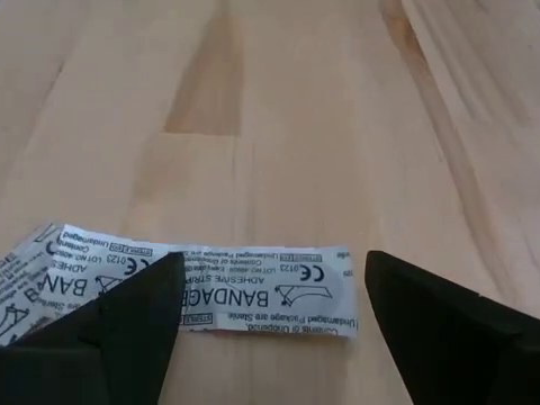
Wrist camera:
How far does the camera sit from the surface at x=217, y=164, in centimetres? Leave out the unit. 13.7
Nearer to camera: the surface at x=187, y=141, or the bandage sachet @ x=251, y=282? bandage sachet @ x=251, y=282
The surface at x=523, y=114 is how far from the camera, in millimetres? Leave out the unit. 177
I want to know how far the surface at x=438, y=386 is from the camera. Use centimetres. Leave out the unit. 7.6
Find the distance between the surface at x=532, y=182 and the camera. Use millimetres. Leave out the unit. 152
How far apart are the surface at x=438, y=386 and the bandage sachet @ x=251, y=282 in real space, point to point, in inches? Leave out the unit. 2.2
